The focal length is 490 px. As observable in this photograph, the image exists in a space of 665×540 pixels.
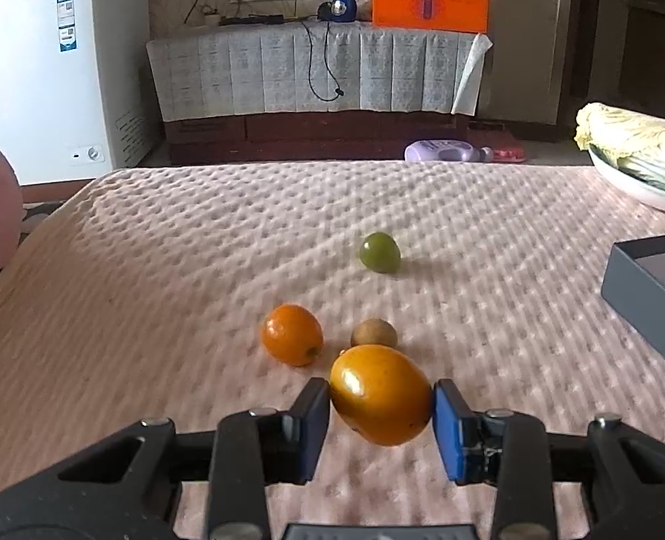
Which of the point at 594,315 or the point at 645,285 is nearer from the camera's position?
the point at 645,285

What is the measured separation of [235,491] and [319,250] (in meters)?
0.296

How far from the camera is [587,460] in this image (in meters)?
0.086

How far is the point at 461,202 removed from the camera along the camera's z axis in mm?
434

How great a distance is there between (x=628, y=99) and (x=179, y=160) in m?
3.023

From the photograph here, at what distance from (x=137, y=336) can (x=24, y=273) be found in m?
0.147

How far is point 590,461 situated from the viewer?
3.35 inches

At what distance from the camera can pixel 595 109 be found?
18.89 inches

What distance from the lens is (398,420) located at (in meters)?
0.145

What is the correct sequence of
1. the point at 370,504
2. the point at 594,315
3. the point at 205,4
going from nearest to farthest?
1. the point at 370,504
2. the point at 594,315
3. the point at 205,4

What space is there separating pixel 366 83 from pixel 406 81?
0.141 meters

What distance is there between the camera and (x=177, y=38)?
1.564 m

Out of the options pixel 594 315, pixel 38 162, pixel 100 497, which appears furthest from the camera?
pixel 38 162

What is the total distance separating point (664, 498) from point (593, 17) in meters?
3.687

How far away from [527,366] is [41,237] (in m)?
0.392

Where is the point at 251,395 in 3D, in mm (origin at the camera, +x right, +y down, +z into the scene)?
(-43, 64, 245)

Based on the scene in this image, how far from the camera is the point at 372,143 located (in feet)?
5.756

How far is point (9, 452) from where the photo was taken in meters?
0.203

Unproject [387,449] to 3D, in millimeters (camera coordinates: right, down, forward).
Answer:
(24, 83, 214)

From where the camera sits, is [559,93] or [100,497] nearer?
[100,497]

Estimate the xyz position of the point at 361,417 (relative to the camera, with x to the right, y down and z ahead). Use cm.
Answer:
(0.9, 4.6, 14.8)

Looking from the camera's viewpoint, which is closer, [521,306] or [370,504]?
[370,504]

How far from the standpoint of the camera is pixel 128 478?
7.3 cm
